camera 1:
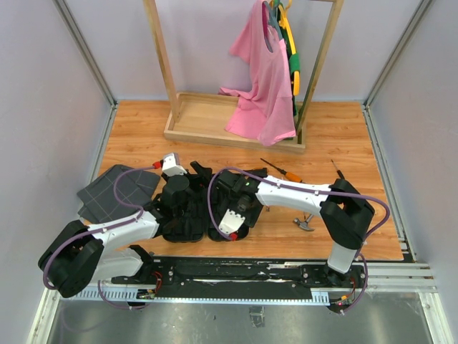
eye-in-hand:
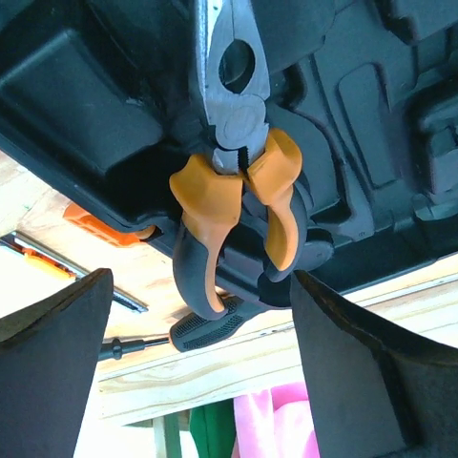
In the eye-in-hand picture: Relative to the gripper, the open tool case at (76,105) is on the left.
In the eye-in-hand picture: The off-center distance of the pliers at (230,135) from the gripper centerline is 1.0 cm right.
